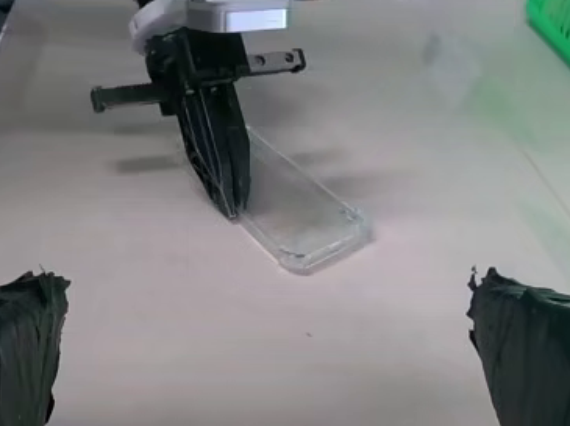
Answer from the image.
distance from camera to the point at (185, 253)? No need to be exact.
12 inches.

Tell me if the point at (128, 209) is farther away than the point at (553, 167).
No.

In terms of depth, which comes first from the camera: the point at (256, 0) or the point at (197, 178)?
The point at (256, 0).

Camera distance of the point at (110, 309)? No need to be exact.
10 inches.

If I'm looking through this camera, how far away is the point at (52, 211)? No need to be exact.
12 inches.

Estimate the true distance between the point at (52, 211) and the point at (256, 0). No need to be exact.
6 inches.

